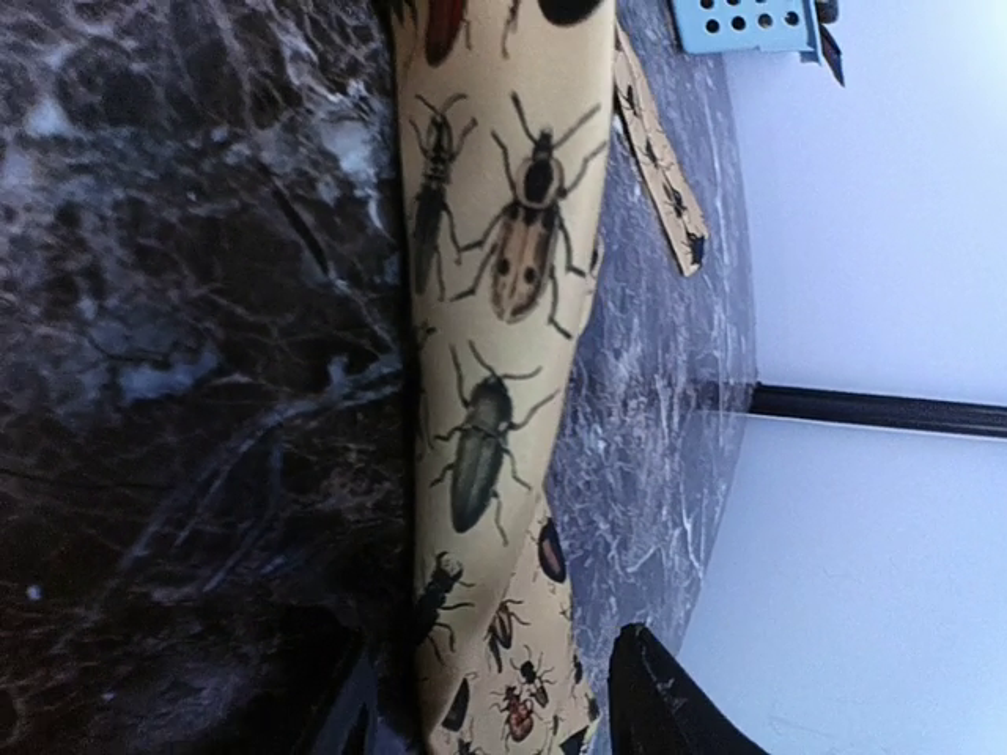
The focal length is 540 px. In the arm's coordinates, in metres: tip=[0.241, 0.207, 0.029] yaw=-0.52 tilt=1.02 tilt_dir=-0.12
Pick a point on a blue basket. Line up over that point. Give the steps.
Blue basket: pixel (711, 24)
Going straight down, the gripper lands at: (469, 643)
Error right in the image ≈ 0.220 m
Error up in the image ≈ 0.237 m
Image right, in the arm's axes = (cos(yaw), sin(yaw)) = (cos(-0.52), sin(-0.52)) = (0.868, -0.497)
Image up, in the arm's axes = (-sin(yaw), cos(yaw)) = (0.497, 0.868)
Move = error right × image right + error up × image up = 0.220 × (0.868, -0.497) + 0.237 × (0.497, 0.868) = (0.309, 0.096) m
Target = tip + move = (0.241, 0.207) + (0.309, 0.096) = (0.550, 0.303) m
Distance to move = √(0.309² + 0.096²) = 0.324 m
Lined up already (within 0.02 m)? 0.324 ≥ 0.02, so no
